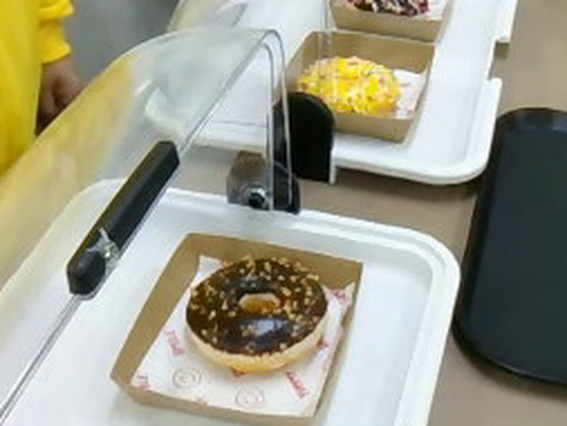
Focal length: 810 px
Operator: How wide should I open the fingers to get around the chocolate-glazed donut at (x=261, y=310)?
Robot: 9.0 centimetres
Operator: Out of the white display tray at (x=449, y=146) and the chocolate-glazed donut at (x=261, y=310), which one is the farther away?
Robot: The white display tray
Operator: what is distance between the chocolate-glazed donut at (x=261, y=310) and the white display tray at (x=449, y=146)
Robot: 27.8 centimetres
